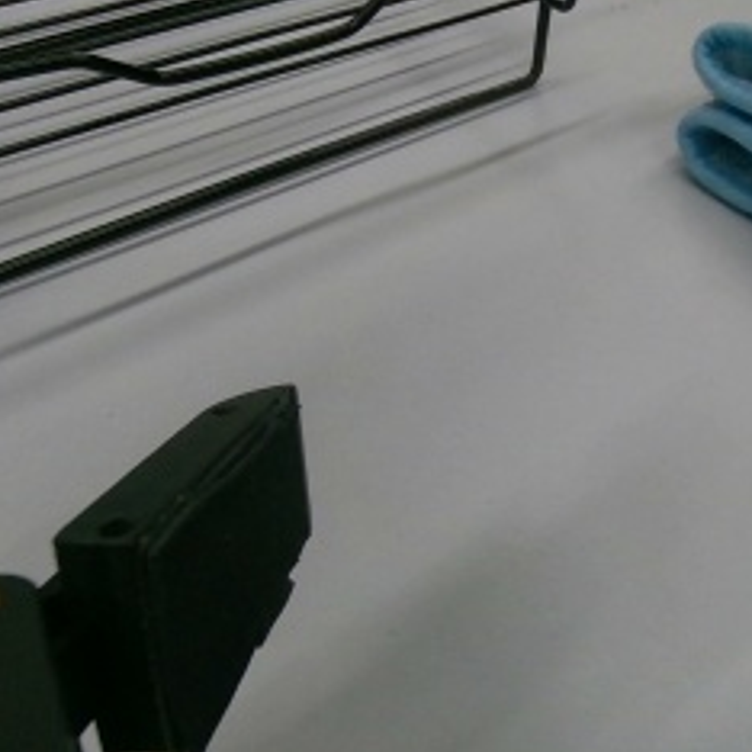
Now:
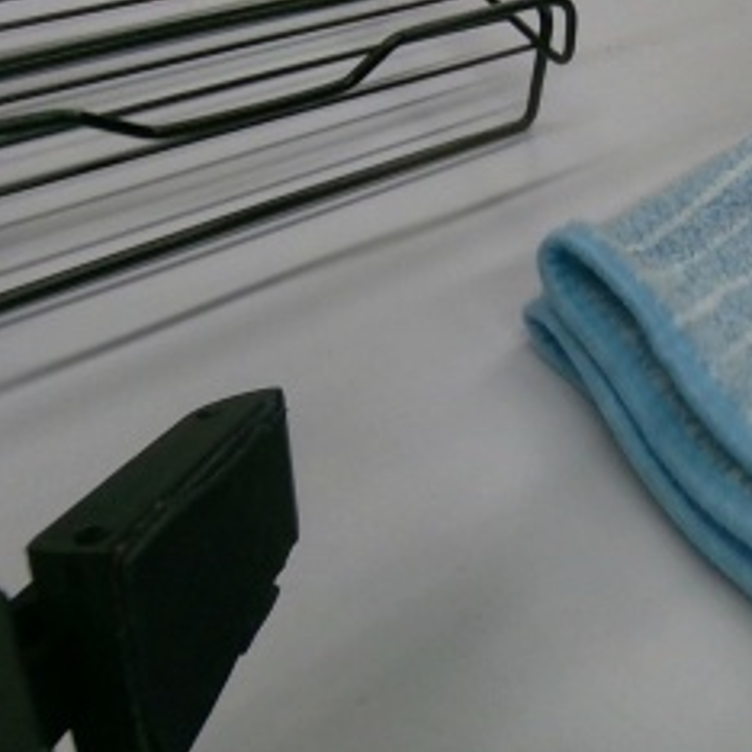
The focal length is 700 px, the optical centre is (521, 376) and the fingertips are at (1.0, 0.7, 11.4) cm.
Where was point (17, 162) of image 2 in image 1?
[24, 124]
